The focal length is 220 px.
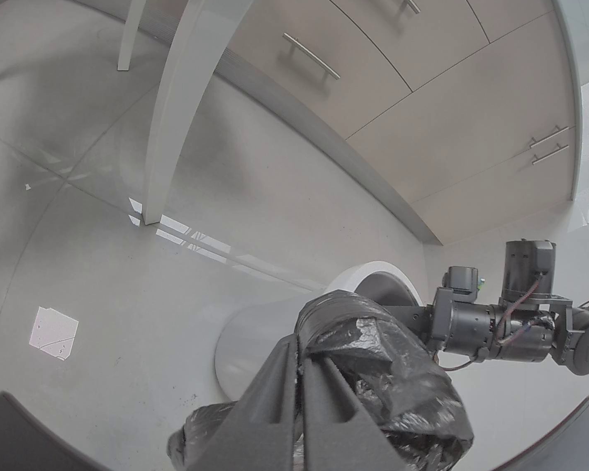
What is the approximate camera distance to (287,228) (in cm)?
48.2

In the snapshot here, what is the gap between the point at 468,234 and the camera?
83.2 cm

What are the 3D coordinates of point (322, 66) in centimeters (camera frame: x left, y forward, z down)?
(-6.2, 38.6, -36.6)

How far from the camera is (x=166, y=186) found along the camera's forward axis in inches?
8.67

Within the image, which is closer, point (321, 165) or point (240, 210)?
point (240, 210)

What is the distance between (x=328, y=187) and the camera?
0.639 meters

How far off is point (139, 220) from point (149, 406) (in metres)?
0.275

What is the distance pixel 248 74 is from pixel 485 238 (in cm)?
113.2

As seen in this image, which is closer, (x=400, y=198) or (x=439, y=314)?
(x=439, y=314)

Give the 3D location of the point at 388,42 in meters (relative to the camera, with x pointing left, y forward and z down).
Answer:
(-0.198, 0.327, -0.402)

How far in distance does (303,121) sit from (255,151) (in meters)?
0.219

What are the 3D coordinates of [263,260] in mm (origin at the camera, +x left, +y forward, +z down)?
(60, 416, 50)

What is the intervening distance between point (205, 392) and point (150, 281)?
189 mm

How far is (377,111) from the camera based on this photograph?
47.8 centimetres

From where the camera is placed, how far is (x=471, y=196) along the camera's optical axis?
25.31 inches

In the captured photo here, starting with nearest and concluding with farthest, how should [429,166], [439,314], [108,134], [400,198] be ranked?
1. [439,314]
2. [108,134]
3. [429,166]
4. [400,198]

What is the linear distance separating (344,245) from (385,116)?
0.366 metres

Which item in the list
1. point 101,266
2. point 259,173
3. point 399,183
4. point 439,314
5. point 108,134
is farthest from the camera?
point 399,183

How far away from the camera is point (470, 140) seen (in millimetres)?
469

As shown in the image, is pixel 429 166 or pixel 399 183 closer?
pixel 429 166

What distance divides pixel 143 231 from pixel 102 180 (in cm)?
11.2

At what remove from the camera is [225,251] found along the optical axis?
0.371 metres

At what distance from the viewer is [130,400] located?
199 mm
